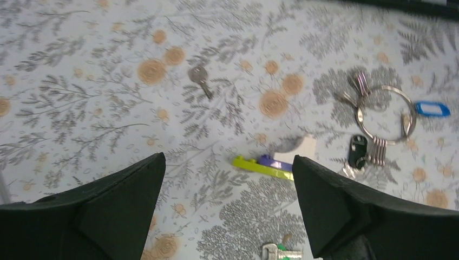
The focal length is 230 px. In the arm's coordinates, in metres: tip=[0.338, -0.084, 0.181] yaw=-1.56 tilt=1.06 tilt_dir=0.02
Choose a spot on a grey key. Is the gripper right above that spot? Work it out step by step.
Grey key: at (198, 75)
Going straight down, the gripper lands at: (230, 169)
Offset right in the image ≈ -0.047 m
Offset up in the image ≈ 0.133 m
Image right, in the arm's axes = (cos(yaw), sin(yaw)) = (cos(-1.56), sin(-1.56)) = (0.011, -1.000)
Image up, in the arm's axes = (-sin(yaw), cos(yaw)) = (1.000, 0.011)
Move = offset right × image right + offset up × image up = -0.047 × (0.011, -1.000) + 0.133 × (1.000, 0.011) = (0.132, 0.048) m
New position = tip + move = (0.338, -0.084) + (0.132, 0.048) = (0.470, -0.036) m
Distance to move = √(0.132² + 0.048²) = 0.140 m
Lined up (within 0.02 m)? 0.140 ≥ 0.02, so no
